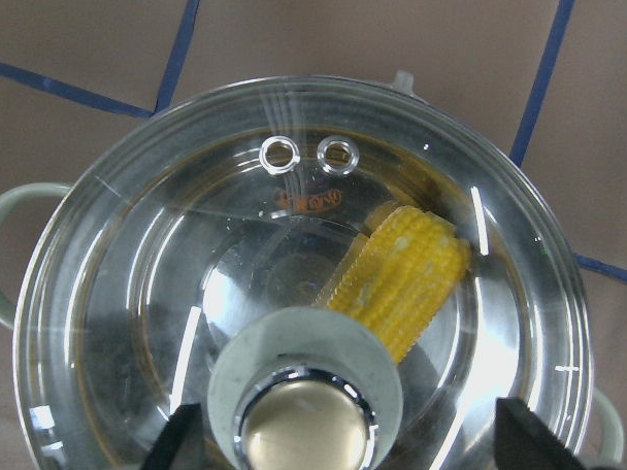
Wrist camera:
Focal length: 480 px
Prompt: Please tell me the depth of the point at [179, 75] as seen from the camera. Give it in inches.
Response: 13 in.

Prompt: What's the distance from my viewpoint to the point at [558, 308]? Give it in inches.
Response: 8 in.

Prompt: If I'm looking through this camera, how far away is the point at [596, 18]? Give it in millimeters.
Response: 326 mm.

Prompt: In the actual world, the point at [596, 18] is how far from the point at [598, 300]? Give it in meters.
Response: 0.20 m.

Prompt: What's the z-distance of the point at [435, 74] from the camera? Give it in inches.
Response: 13 in.

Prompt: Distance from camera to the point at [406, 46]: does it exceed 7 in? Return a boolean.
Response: True

